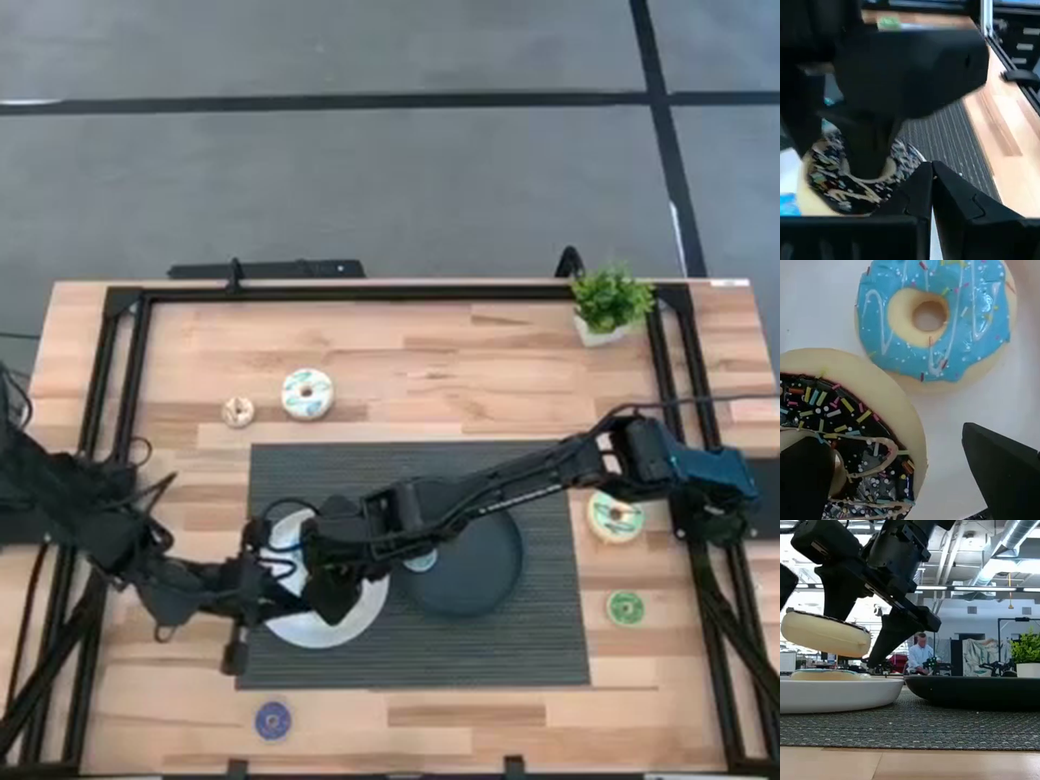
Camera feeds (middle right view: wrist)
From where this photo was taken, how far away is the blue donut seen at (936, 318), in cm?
Approximately 12.0 cm.
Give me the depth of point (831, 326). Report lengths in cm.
Approximately 15.4 cm.
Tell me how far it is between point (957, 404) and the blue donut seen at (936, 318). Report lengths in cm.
Approximately 5.1 cm.
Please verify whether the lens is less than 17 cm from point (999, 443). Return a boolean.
True
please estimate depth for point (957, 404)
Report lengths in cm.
Approximately 14.2 cm.
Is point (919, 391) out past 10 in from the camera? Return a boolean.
False
